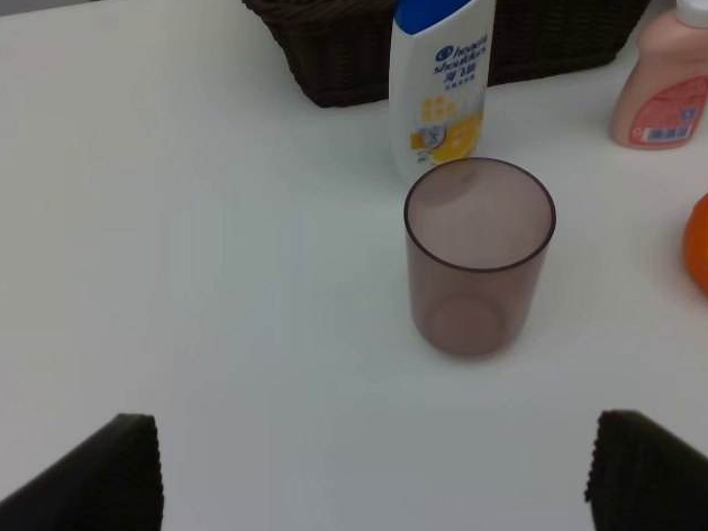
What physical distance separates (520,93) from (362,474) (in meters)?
0.311

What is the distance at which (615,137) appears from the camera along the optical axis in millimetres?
480

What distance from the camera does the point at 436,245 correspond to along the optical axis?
0.360 meters

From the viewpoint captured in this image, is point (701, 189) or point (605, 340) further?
point (701, 189)

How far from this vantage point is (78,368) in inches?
15.68

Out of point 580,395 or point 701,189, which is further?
point 701,189

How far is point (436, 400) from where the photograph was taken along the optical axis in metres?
0.377

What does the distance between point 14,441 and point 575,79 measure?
1.475 ft

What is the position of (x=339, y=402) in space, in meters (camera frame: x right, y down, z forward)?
(-0.008, 0.076, 0.379)

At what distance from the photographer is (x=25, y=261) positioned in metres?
0.445

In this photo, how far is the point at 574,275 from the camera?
42.0cm

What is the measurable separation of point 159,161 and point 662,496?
0.450m

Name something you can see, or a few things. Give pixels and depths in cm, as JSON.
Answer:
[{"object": "cup", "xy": [479, 255], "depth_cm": 36.8}, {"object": "dark basket", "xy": [332, 56], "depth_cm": 46.3}, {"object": "pink bottle", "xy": [664, 87], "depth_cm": 43.3}, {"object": "orange", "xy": [701, 244], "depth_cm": 38.8}, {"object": "shampoo bottle", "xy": [442, 84], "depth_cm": 36.9}]

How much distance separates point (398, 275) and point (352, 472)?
126 millimetres

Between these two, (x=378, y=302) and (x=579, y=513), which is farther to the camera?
(x=378, y=302)

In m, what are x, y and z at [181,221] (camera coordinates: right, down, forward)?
(-0.116, -0.029, 0.459)

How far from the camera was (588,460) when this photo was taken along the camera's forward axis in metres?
0.352

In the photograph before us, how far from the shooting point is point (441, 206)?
0.353 metres
